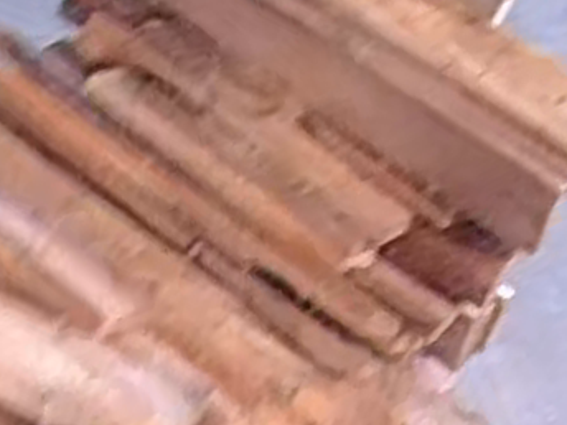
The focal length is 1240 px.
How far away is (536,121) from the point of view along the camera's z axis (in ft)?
3.251

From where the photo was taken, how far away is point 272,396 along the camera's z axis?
3.068 feet

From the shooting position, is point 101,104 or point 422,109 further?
point 101,104

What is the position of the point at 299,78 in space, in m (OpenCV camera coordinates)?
(0.014, -0.119, 1.096)

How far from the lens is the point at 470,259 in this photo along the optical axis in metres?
1.024

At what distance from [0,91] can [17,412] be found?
0.419 m

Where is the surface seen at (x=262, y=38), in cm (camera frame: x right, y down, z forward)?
(-1.8, -15.6, 111.3)

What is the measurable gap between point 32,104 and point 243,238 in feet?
0.893

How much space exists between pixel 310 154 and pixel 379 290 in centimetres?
13.1

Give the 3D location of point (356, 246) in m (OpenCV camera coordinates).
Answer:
(0.060, 0.028, 1.022)

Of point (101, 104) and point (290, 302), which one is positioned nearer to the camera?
point (290, 302)

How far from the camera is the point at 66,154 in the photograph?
111.8cm

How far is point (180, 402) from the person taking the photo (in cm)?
86.2

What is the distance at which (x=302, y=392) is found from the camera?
37.03 inches

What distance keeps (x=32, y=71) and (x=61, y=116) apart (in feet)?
0.197

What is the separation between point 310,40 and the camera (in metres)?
1.092

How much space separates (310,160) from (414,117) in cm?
9.7

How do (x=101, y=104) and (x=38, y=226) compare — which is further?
(x=101, y=104)

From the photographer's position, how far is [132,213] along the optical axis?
106.4cm

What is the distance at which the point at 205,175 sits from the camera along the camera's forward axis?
3.545ft

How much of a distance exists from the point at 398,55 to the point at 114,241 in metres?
0.284
